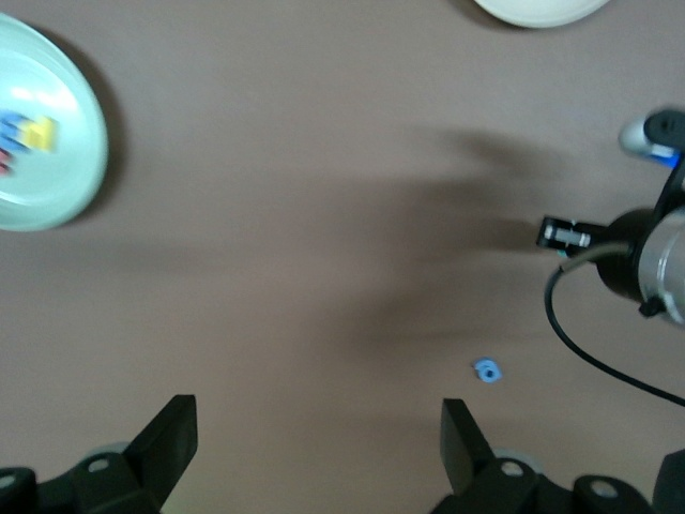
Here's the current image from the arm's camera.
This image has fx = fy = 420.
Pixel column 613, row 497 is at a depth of 3.6 inches.
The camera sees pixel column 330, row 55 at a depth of 16.0 inches.
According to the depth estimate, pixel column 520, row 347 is 20.3 inches from the camera.
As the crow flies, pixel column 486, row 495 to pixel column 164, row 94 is 17.4 inches.
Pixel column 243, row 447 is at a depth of 21.4 inches.
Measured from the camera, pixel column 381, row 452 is 21.8 inches away.
